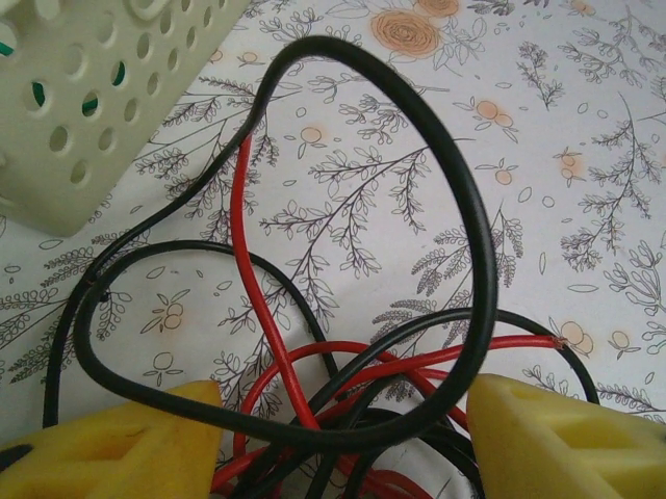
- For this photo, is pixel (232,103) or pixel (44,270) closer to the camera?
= pixel (44,270)
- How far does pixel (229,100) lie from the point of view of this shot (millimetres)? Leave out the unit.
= 179
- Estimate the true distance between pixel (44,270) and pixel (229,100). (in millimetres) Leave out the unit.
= 100
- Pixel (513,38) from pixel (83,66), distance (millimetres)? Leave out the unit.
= 227
